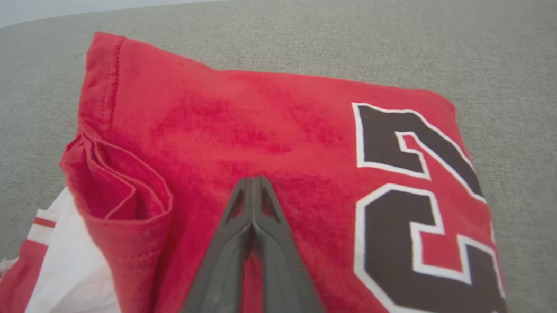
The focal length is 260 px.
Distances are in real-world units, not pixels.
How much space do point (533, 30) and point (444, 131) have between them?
0.17 meters

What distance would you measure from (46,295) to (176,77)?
119 mm

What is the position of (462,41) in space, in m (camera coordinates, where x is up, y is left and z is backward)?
(0.088, -0.140, -0.209)

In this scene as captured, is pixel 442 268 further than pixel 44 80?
No

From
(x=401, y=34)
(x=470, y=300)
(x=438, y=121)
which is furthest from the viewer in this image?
(x=401, y=34)

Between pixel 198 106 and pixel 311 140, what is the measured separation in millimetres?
60

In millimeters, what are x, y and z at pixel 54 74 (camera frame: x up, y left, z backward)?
(81, 218, -241)

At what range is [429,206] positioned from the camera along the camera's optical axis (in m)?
0.10

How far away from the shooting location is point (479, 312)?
7.5cm

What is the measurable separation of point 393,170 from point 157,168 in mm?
104

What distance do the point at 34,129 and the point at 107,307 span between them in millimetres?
174

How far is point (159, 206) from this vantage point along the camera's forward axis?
0.349 feet

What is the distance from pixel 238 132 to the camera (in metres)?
0.13

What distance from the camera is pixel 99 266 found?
103mm

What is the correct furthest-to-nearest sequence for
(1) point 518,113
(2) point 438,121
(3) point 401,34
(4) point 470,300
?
(3) point 401,34, (1) point 518,113, (2) point 438,121, (4) point 470,300

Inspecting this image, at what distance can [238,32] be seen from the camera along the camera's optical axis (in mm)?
253

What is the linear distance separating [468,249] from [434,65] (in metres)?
0.15

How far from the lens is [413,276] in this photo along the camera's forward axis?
0.08 metres

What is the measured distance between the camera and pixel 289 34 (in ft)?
0.79

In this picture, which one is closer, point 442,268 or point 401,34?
point 442,268

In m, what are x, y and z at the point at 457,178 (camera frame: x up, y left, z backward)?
(-0.009, -0.073, -0.109)

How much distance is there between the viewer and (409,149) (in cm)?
11.5

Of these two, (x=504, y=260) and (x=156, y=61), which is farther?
(x=156, y=61)
